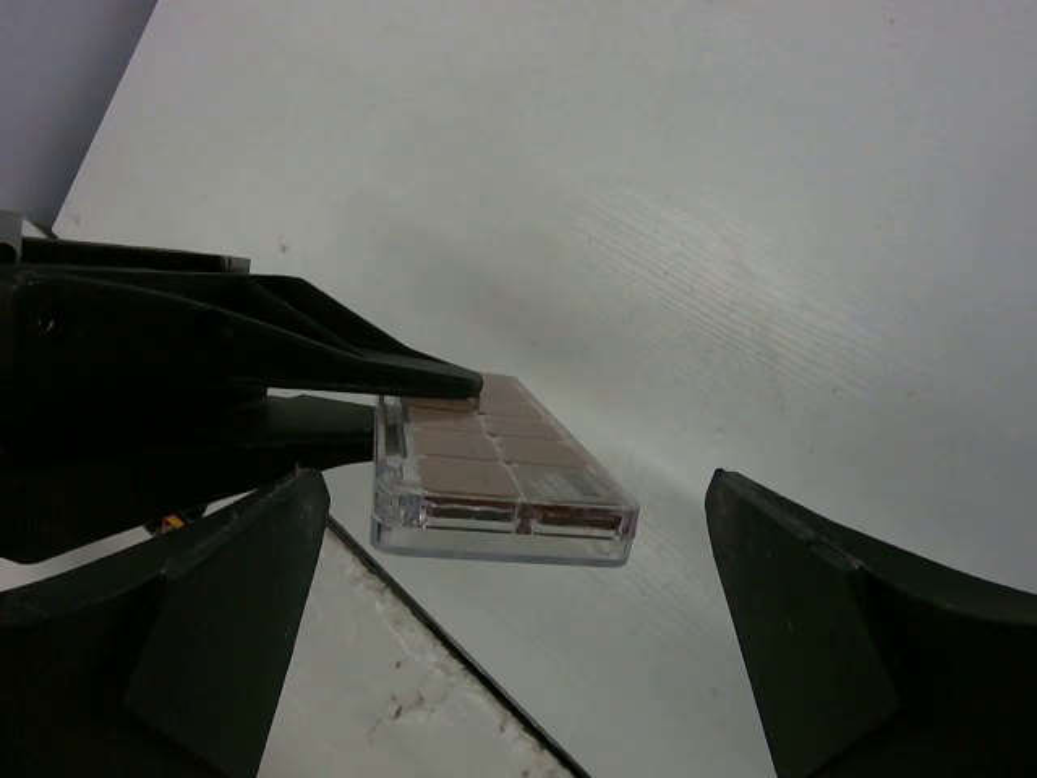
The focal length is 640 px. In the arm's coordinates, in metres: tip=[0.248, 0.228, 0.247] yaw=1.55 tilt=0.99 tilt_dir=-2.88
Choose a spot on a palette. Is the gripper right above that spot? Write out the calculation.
Palette: at (503, 477)
Where the gripper would land: (513, 475)
Gap right in the picture ~ 0.008 m
Gap up in the picture ~ 0.001 m
Picture right, in the arm's axes = (cos(yaw), sin(yaw)) = (cos(1.55), sin(1.55)) = (0.021, 1.000)
Picture up, in the arm's axes = (-sin(yaw), cos(yaw)) = (-1.000, 0.021)
Move = gap right * picture right + gap up * picture up = 0.008 * (0.021, 1.000) + 0.001 * (-1.000, 0.021) = (-0.001, 0.008) m
New position = tip + move = (0.248, 0.228) + (-0.001, 0.008) = (0.247, 0.236) m
Distance to move = sqrt((-0.001)**2 + 0.008**2) = 0.008 m
Lined up (within 0.02 m)? 0.008 < 0.02, so yes
